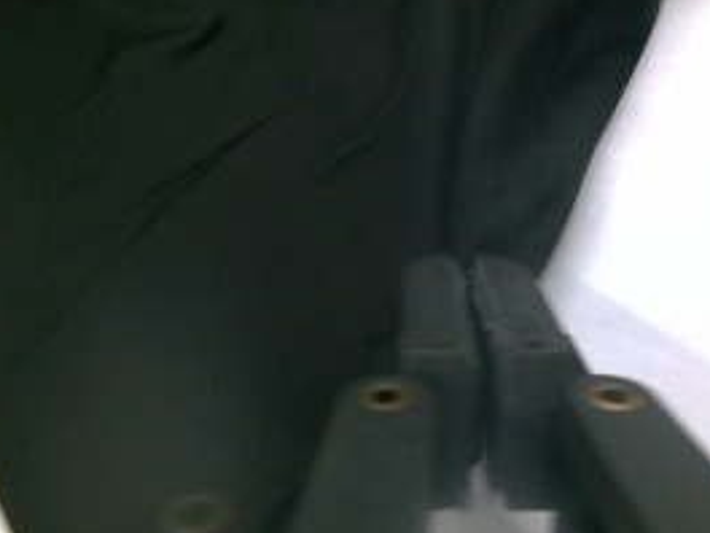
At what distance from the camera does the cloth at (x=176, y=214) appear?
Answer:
~185 millimeters
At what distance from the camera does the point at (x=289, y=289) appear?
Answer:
~174 millimeters
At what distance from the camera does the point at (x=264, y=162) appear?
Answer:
~185 millimeters
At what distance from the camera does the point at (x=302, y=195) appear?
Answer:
~181 millimeters
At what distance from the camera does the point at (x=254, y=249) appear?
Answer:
~179 millimeters
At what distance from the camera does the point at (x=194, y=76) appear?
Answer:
~197 millimeters
